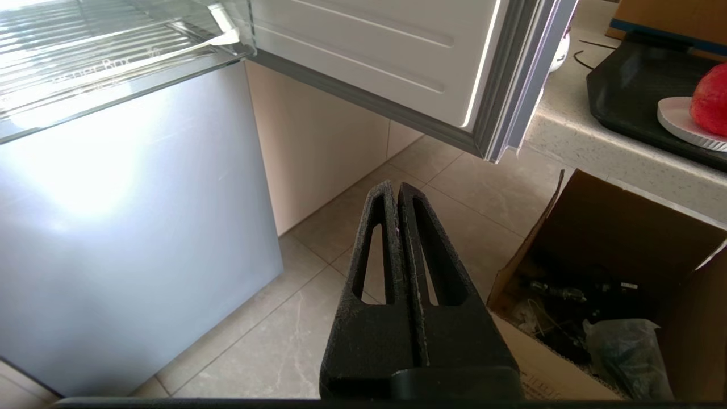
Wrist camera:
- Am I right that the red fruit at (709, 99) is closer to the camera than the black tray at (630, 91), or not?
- Yes
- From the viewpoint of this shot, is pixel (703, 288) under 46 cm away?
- No
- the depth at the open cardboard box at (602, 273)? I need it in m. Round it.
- 1.21 m
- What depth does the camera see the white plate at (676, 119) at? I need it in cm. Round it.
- 42 cm
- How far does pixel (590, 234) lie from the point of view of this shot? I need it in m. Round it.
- 1.18 m
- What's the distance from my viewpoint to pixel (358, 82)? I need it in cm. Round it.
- 49 cm
